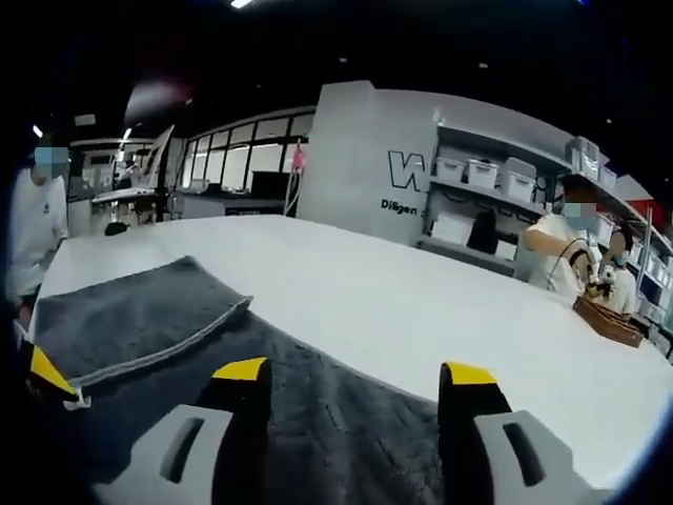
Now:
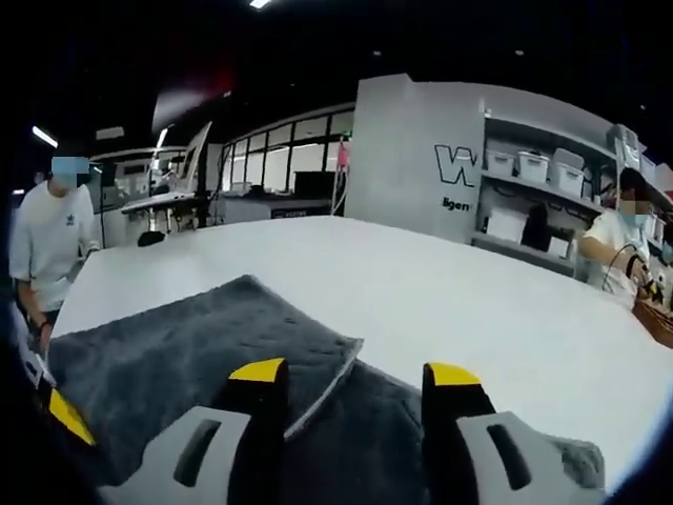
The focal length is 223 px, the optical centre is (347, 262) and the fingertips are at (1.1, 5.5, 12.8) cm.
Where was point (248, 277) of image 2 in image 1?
[190, 258]
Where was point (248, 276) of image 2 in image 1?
[190, 257]
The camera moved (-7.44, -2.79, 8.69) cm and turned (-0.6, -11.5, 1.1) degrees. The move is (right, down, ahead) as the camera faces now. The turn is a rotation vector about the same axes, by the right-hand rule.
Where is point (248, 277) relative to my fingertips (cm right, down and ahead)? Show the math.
Match in image 1: (190, 258)
Lens distortion: too large to triangulate
Depth by eye ≈ 29.3 cm
Right of the camera ≈ -14.0 cm
Down from the camera ≈ 2.0 cm
From the fingertips = (right, down, depth) - fingertips = (-14.0, 2.0, 29.3) - (1.1, 5.5, 12.8) = (-15.1, -3.5, 16.5) cm
Between the fingers? no
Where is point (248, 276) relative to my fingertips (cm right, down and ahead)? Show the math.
Match in image 1: (190, 257)
Lens distortion: too large to triangulate
Depth by eye ≈ 29.5 cm
Right of the camera ≈ -14.1 cm
Down from the camera ≈ 1.9 cm
From the fingertips = (right, down, depth) - fingertips = (-14.1, 1.9, 29.5) - (1.1, 5.5, 12.8) = (-15.2, -3.6, 16.7) cm
Between the fingers? no
